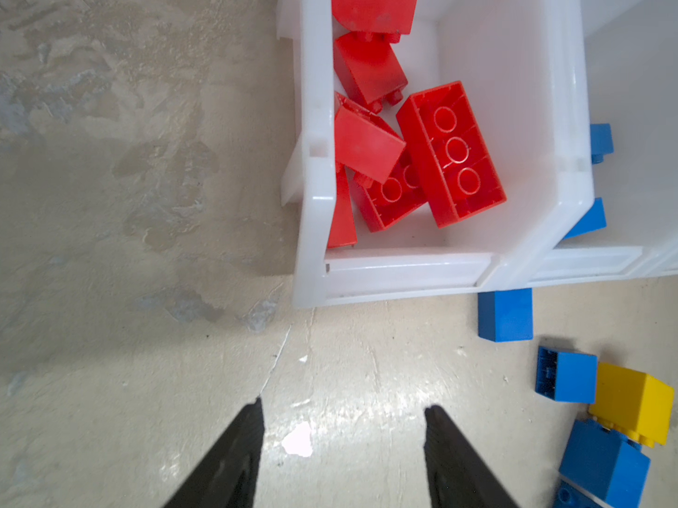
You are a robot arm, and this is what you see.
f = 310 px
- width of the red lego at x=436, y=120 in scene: 38 mm
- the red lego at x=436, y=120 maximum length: 64 mm
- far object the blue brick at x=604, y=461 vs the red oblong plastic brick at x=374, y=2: the blue brick
